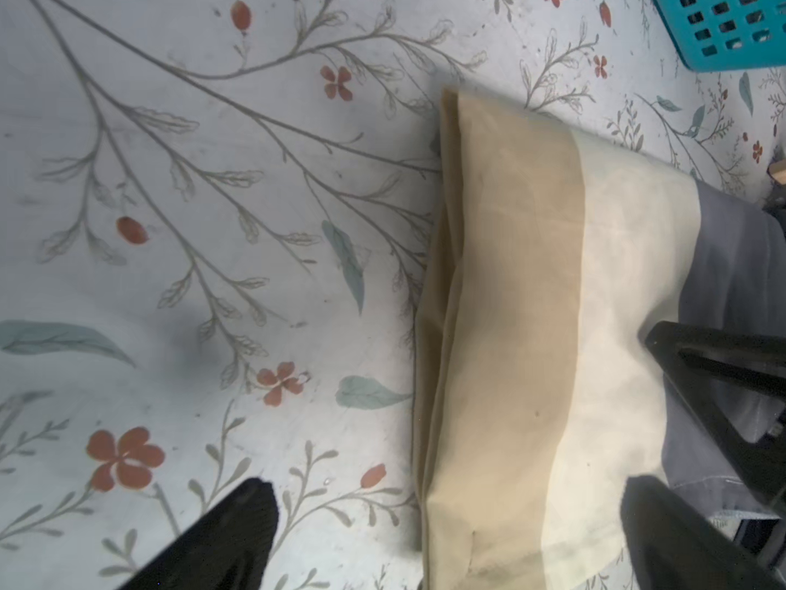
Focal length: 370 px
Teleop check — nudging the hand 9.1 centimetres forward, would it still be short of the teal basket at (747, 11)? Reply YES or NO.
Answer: YES
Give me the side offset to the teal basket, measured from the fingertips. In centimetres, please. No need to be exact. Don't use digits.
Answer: fifteen centimetres to the right
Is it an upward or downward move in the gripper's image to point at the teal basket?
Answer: up
